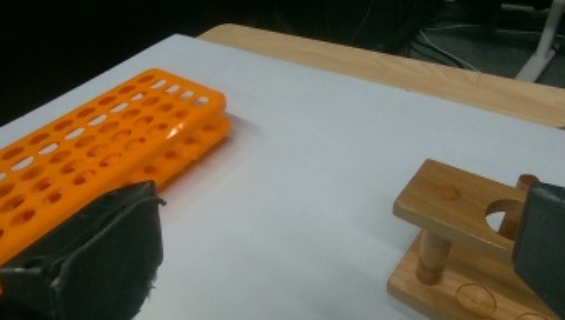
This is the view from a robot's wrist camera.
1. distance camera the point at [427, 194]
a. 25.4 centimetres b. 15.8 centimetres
b.
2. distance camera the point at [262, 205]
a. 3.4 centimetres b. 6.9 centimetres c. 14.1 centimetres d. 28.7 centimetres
d.
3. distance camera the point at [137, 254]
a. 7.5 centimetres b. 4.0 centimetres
a.
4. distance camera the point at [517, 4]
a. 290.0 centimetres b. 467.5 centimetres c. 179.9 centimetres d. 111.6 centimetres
c.
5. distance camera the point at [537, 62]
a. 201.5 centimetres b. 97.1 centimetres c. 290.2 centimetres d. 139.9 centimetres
d.
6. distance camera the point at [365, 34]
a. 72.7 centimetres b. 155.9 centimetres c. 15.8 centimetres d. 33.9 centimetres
b.
